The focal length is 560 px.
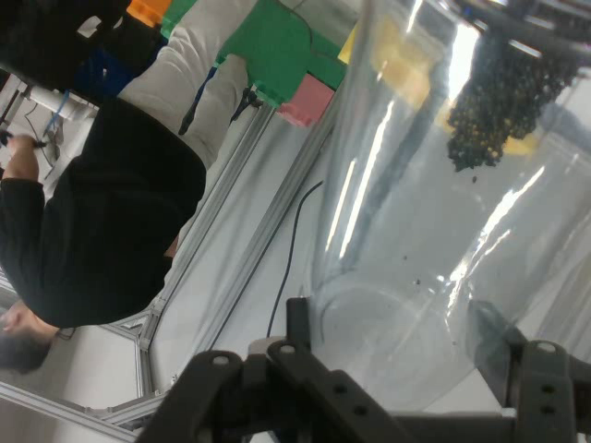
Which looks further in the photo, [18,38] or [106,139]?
[106,139]

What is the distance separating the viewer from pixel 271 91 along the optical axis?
2391 millimetres

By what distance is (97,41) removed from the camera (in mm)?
1361

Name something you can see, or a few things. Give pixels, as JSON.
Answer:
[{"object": "jar", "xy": [443, 231]}]

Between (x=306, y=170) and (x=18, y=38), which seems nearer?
(x=18, y=38)

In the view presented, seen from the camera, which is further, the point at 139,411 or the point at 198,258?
the point at 198,258

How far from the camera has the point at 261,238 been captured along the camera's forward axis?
242.1cm

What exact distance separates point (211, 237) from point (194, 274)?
0.248m

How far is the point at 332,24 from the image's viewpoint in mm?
2226

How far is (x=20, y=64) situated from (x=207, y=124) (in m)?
0.797

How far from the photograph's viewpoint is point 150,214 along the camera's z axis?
60.49 inches

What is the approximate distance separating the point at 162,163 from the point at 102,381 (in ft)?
9.344

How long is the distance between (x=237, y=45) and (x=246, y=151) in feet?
4.776

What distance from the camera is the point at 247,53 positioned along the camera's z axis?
2.301m

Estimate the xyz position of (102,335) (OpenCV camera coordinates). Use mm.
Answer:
(-1439, 849, 4186)

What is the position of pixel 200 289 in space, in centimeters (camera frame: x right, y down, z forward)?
(-53.0, 38.0, 312.8)

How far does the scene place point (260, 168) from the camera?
3265 millimetres

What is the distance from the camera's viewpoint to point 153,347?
11.930 ft
